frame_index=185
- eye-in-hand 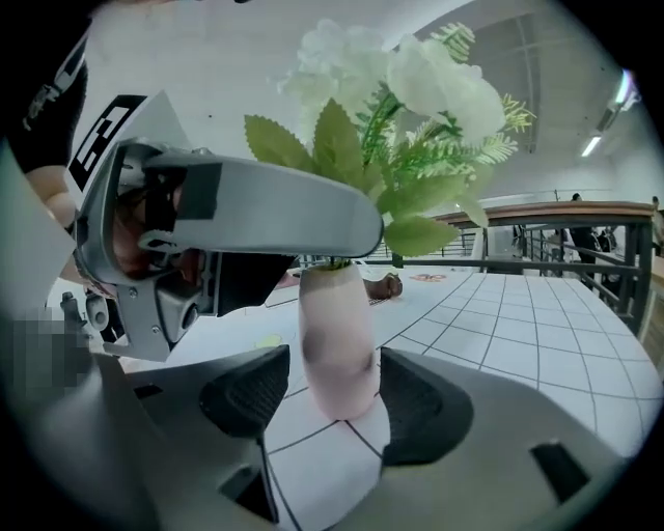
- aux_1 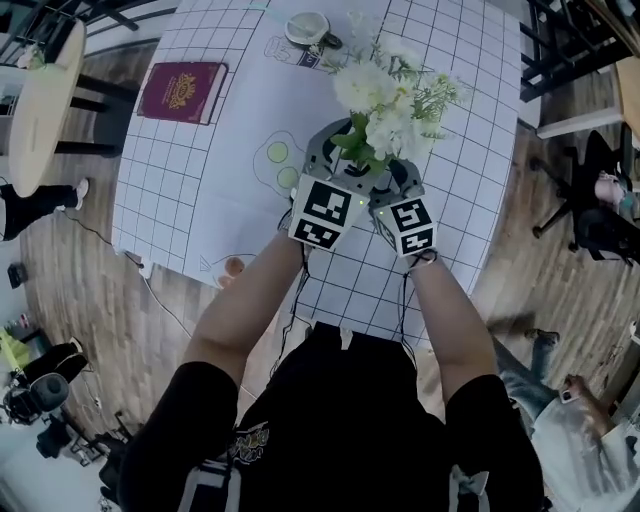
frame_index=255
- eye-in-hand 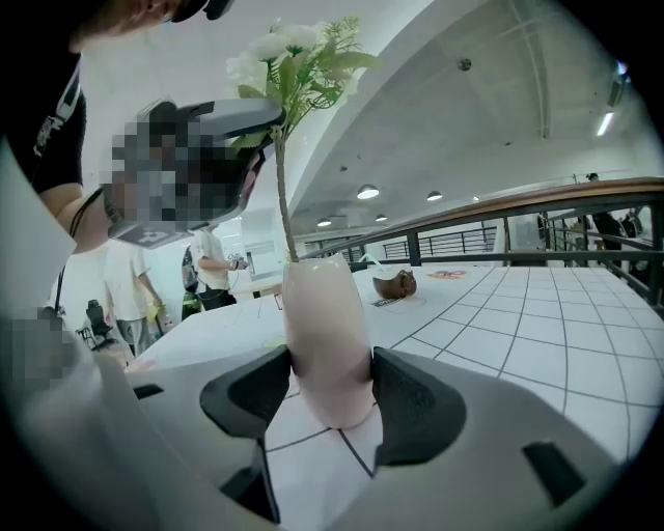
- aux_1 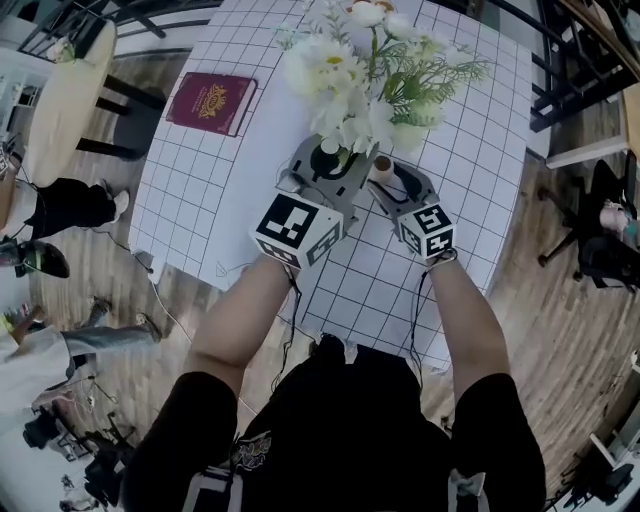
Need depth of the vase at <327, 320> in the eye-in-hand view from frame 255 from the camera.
3.0 inches.
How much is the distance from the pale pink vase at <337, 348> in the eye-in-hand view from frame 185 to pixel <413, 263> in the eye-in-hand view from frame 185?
36.5 inches.
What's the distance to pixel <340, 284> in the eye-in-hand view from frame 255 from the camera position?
3.3 inches.
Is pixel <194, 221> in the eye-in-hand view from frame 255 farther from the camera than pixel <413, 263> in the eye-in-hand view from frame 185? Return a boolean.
False
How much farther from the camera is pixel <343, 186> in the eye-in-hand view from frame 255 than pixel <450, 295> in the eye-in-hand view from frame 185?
158.2 inches.
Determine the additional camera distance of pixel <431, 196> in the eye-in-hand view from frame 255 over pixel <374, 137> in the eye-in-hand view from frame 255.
70.8 inches.
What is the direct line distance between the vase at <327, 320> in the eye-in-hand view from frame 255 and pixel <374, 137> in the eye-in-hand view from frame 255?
147.6 inches.
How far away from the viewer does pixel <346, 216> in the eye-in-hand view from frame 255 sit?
221.6 inches.
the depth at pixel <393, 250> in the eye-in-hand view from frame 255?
255.8 inches.
